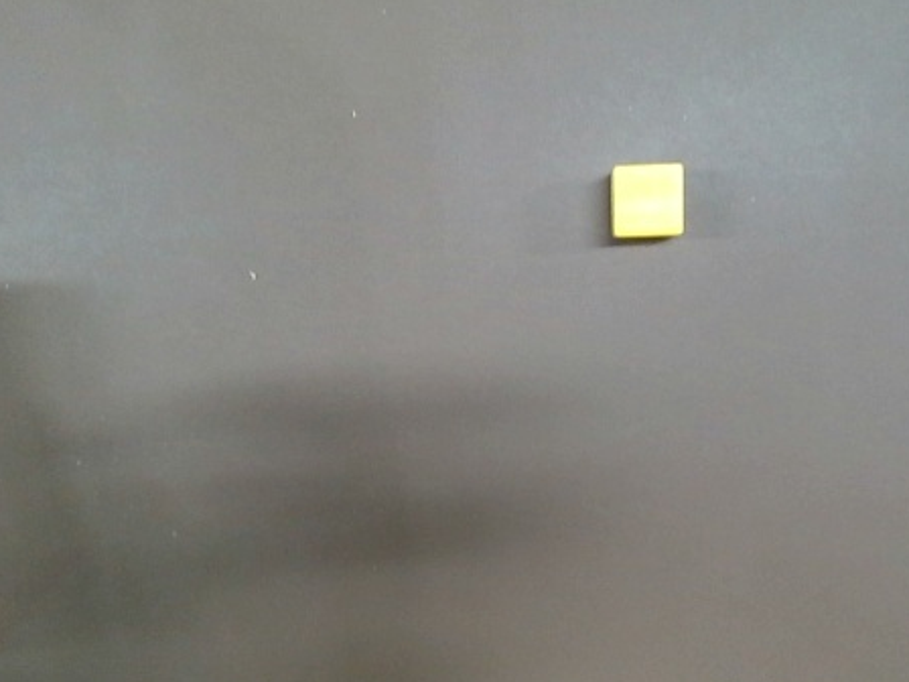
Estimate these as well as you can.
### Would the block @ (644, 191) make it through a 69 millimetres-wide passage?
Yep

